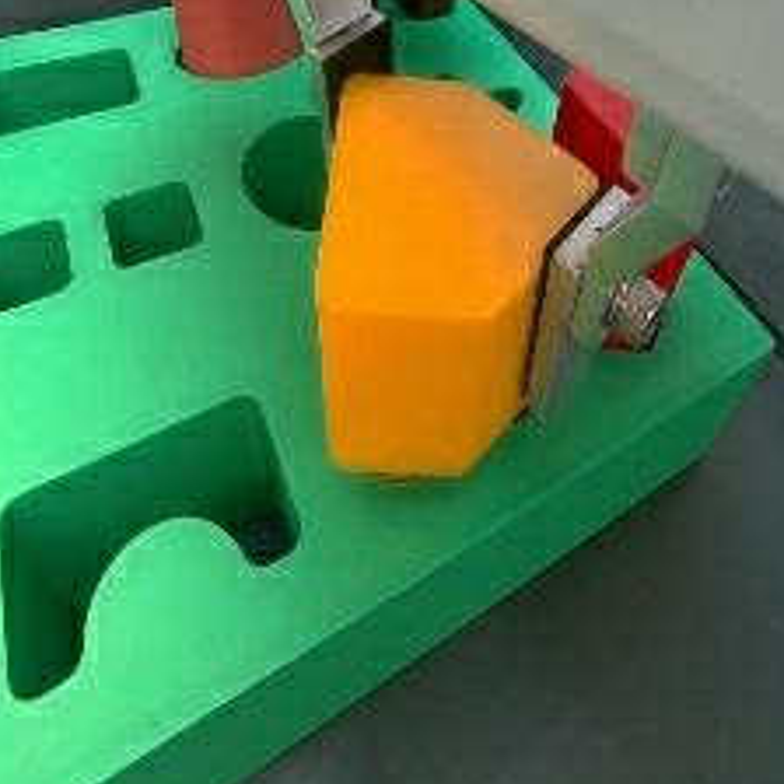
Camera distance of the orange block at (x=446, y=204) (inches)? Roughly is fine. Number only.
5
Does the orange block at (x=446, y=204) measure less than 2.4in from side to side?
Yes.
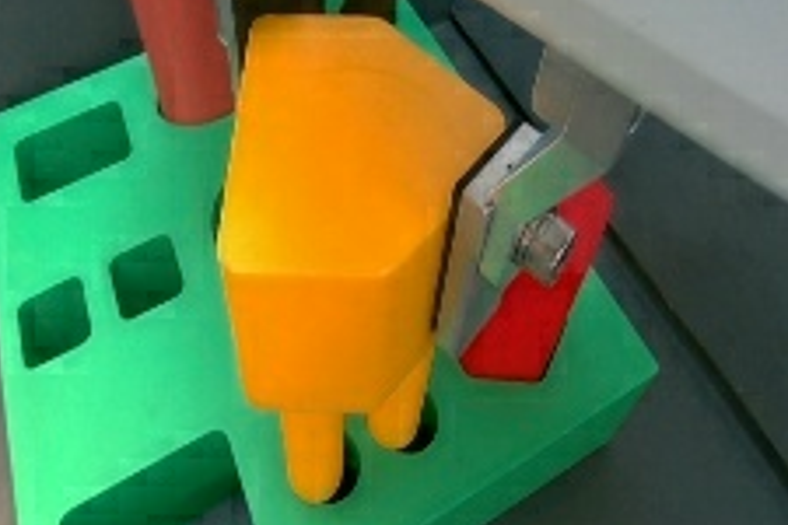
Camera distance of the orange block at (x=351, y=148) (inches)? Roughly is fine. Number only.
5
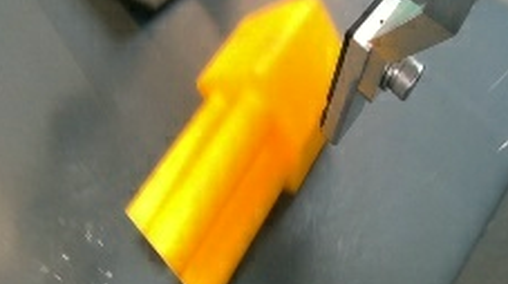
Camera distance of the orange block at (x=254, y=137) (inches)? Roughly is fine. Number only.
6
